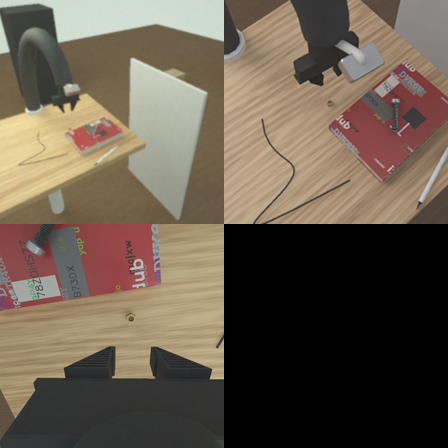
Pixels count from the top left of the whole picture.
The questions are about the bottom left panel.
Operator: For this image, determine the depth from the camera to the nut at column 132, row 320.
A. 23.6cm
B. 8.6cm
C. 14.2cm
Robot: A
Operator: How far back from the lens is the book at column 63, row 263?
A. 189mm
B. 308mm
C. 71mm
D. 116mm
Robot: A
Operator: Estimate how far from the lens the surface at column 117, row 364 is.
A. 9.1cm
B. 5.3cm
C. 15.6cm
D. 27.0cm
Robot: D
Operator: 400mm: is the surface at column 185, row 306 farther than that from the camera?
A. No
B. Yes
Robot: A
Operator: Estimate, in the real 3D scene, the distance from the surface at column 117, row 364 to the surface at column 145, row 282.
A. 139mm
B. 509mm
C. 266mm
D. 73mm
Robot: A
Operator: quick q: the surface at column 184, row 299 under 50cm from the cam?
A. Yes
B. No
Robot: A
